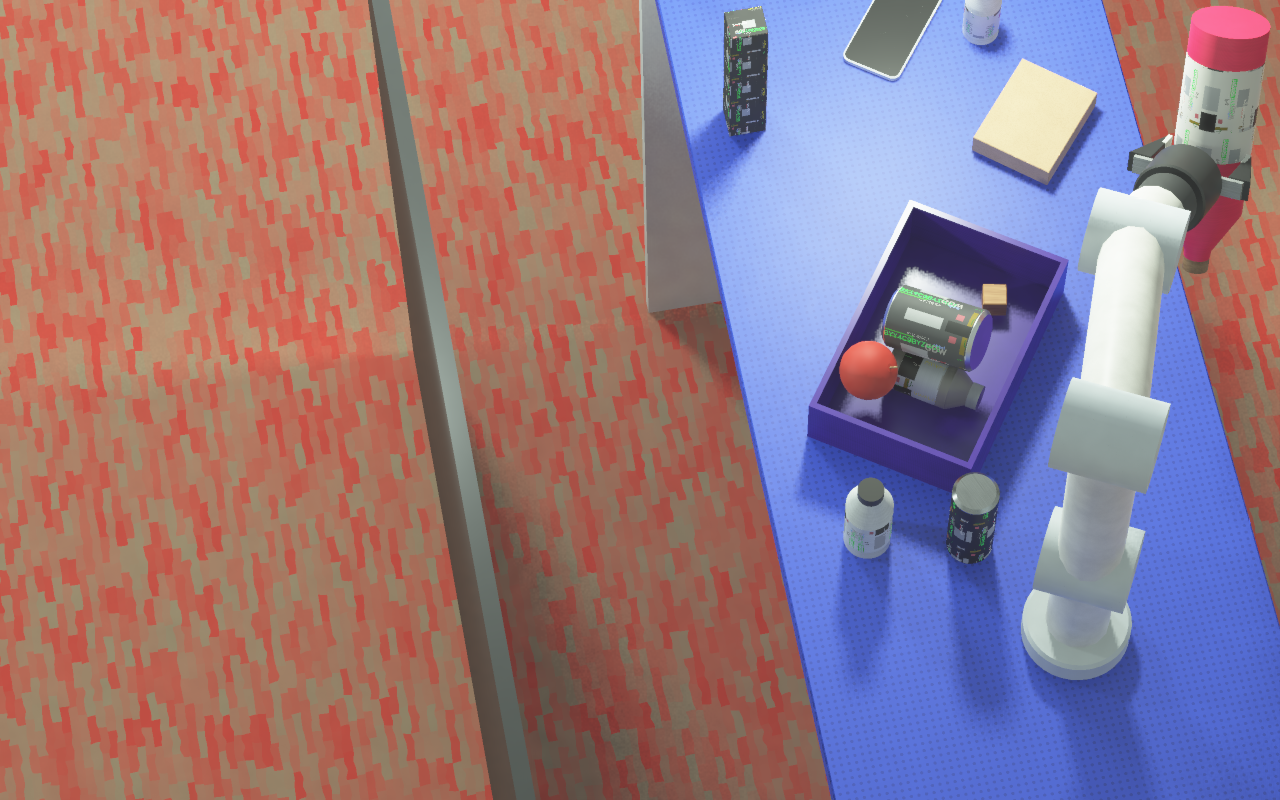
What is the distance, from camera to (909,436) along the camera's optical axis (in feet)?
15.343

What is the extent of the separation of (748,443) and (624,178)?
1.542 feet

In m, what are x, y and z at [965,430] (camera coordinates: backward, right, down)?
(-4.679, 0.377, 0.035)

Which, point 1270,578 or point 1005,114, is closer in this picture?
point 1005,114

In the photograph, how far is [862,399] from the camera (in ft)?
15.421

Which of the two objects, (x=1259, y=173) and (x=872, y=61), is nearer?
(x=872, y=61)

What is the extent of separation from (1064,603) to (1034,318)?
450 mm

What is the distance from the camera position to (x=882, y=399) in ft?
15.420

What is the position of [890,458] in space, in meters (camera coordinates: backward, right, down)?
(-4.638, 0.287, 0.067)

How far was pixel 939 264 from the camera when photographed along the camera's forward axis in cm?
478.4

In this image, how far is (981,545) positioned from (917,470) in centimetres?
13.0

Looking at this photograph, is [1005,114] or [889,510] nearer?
[889,510]

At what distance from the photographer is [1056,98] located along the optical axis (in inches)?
191.32

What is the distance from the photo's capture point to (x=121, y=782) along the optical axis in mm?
5448

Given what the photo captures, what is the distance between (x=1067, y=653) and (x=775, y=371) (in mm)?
497

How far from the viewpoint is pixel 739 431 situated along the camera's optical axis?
18.659ft

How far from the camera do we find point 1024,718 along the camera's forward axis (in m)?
4.511
